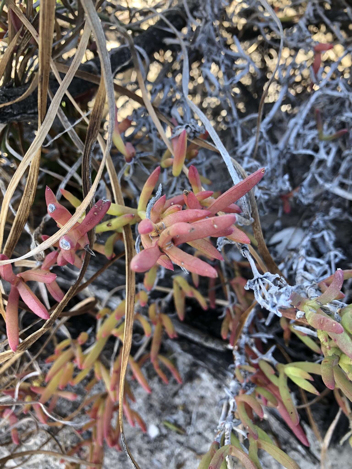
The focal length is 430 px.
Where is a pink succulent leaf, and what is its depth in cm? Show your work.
Location: (12, 318)
Endpoints: (12, 285), (13, 351)
Size in the image = sqrt((13 - 12)^2 + (351 - 285)^2) = 66 px
Real size: about 2.7 cm
Depth = focal length * real size / size in the image = 430 * 2.7 / 66 = 17.6 cm
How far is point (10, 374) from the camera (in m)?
0.245
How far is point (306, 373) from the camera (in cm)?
19.8
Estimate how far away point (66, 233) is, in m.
0.162
